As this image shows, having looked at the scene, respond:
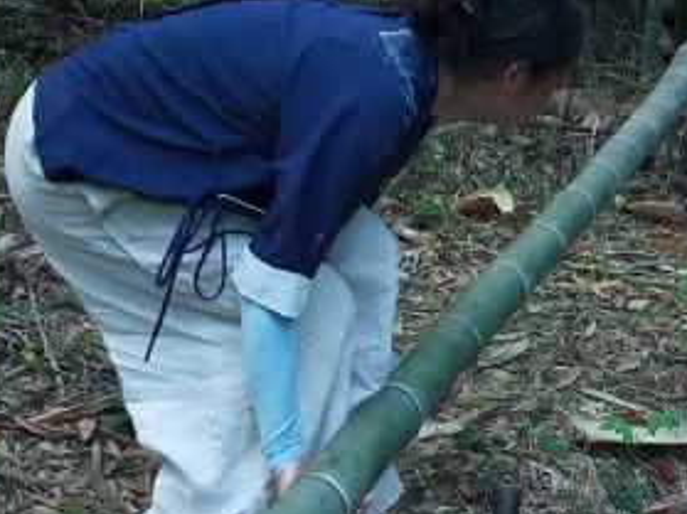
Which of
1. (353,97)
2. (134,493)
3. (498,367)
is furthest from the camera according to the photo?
(498,367)

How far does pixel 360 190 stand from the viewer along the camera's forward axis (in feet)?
5.97

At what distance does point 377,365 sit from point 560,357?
793 mm

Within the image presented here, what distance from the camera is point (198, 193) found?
1962mm

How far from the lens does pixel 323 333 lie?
1.99m

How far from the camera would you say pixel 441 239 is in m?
3.51

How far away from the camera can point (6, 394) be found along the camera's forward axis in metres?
2.60

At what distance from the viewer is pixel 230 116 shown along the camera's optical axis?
1.94 metres

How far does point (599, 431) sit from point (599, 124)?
168cm

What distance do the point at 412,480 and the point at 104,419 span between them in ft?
1.90

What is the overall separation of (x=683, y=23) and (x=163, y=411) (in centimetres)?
312

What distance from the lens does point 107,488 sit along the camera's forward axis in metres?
2.39

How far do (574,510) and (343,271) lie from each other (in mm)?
592

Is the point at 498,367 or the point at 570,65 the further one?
the point at 498,367

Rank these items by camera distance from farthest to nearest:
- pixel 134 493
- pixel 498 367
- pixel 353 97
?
pixel 498 367 > pixel 134 493 > pixel 353 97

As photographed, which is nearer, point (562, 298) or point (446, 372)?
point (446, 372)

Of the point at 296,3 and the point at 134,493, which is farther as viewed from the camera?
the point at 134,493

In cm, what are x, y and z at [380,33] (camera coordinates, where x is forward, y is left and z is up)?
(187, -5, 29)

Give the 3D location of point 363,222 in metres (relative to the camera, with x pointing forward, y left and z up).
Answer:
(2.12, -0.03, 0.05)

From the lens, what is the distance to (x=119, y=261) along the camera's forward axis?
82.2 inches

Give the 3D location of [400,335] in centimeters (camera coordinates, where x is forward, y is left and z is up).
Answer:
(293, -12, -16)

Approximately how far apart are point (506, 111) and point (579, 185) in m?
0.77

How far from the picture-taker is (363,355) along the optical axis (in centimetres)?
216
